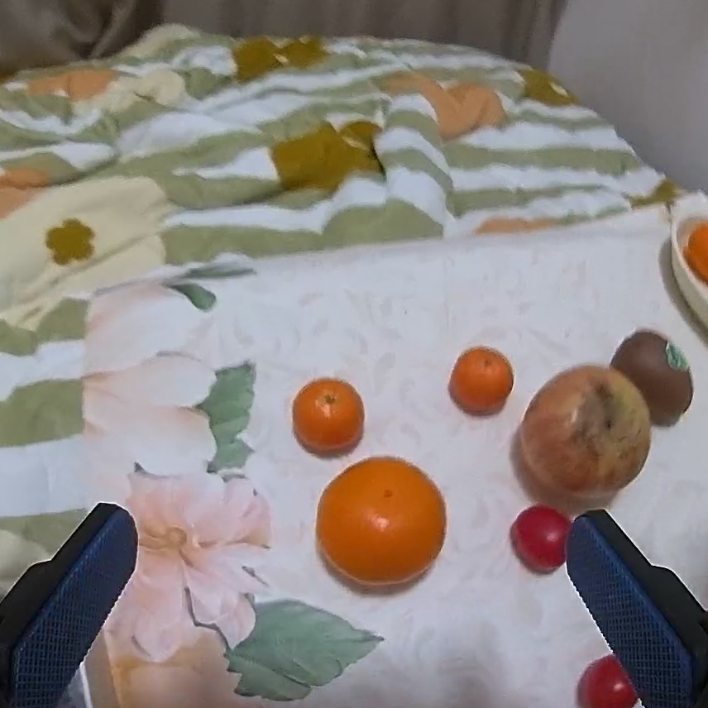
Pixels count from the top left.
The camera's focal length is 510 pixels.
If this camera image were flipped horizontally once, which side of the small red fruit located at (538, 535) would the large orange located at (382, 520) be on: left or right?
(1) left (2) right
(2)

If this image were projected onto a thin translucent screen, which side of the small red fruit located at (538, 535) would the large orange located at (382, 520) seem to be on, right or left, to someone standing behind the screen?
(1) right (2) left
(1)

